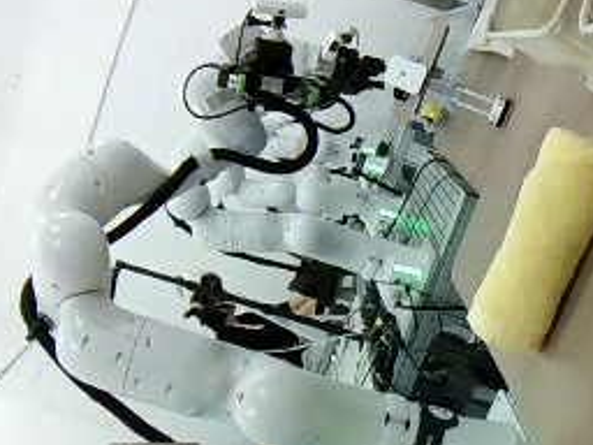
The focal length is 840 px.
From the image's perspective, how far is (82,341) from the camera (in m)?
1.065

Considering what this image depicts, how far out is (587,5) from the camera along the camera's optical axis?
60.2 centimetres

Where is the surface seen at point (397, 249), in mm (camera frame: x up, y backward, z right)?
(-70, -2249, 269)

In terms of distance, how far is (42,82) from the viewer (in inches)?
182.96

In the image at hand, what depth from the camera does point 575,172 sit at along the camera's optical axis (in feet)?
2.323

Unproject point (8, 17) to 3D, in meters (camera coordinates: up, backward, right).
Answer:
(1.200, -4.581, -1.674)

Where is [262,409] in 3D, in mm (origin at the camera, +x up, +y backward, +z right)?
(-230, -1036, -45)

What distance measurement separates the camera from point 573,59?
0.753 meters

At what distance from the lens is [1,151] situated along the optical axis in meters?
4.699

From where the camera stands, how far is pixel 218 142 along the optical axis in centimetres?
128.8

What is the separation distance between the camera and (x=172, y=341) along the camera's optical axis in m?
1.081

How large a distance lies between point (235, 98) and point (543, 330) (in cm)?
66.7

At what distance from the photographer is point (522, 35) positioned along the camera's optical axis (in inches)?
28.86
